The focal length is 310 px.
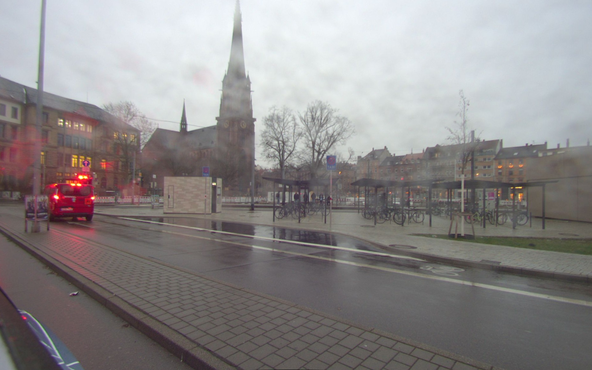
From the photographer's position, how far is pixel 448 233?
1459 cm

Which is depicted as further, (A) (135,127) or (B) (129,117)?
(B) (129,117)

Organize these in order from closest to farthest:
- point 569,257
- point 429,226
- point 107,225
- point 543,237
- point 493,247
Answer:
point 569,257 → point 493,247 → point 543,237 → point 107,225 → point 429,226

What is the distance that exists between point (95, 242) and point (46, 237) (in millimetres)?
2313

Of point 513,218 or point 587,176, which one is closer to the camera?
point 513,218

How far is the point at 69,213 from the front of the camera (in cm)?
1612

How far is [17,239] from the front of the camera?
30.5 feet

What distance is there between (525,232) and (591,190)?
29.2ft

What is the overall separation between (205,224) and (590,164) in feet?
79.9

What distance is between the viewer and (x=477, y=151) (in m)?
12.3

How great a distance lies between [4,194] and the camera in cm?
5713

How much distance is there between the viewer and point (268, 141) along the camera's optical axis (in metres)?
63.6

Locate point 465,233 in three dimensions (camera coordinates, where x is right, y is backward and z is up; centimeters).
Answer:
(700, -1237, -194)

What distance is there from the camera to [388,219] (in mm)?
17917

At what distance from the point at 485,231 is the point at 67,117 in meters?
85.6

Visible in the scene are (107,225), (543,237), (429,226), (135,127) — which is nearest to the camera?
(543,237)

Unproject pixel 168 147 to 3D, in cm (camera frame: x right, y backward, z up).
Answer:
(-3010, -7536, 865)

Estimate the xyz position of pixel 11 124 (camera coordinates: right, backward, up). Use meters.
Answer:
(-56.19, -61.71, 11.60)

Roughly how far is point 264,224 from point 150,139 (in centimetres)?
5711

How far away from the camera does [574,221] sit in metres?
19.8

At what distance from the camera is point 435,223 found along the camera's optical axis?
18.8 m

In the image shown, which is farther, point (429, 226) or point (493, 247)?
point (429, 226)

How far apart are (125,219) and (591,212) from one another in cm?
2930
